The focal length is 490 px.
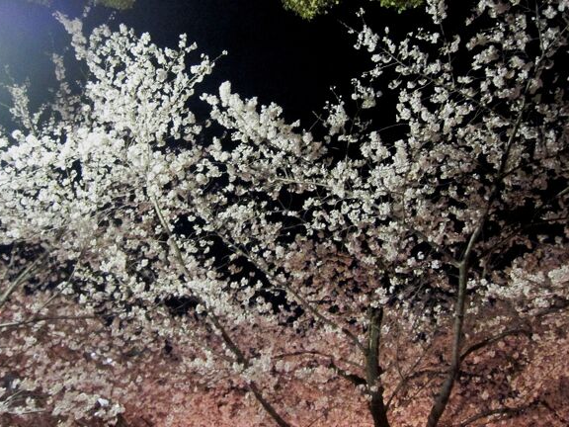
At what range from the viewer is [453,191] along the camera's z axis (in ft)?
30.0

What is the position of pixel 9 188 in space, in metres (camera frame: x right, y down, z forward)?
(-5.28, -0.48, 9.25)

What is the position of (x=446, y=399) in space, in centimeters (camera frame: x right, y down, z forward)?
(229, 264, 696)

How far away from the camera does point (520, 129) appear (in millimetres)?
6581

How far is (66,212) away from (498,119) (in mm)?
7919

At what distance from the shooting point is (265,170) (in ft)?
29.2

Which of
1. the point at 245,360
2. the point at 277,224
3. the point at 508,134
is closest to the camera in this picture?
the point at 508,134

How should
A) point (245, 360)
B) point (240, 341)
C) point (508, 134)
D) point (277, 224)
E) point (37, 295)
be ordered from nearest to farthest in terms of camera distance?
1. point (508, 134)
2. point (245, 360)
3. point (277, 224)
4. point (37, 295)
5. point (240, 341)

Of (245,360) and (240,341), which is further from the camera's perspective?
(240,341)

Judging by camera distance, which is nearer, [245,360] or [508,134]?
[508,134]

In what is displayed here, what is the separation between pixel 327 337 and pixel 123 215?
26.1 feet

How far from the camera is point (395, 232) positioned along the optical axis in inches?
406

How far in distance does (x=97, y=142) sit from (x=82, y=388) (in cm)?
828

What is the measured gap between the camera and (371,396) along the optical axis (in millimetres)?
8643

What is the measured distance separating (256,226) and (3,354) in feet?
23.9

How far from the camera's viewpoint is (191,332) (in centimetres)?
936

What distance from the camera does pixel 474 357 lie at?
14784 mm

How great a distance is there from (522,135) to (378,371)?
195 inches

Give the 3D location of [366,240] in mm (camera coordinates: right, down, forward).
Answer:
(1957, 645, 11628)

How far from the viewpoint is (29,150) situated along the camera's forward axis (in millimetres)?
7727

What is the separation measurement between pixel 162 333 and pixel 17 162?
430 centimetres

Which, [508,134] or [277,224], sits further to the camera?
[277,224]

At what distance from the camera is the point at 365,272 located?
1353cm
